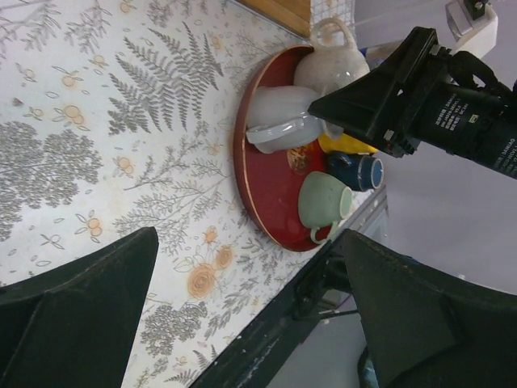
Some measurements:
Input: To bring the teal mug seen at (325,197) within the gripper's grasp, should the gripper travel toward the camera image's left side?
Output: no
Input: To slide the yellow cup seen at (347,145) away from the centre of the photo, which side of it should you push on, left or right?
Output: left
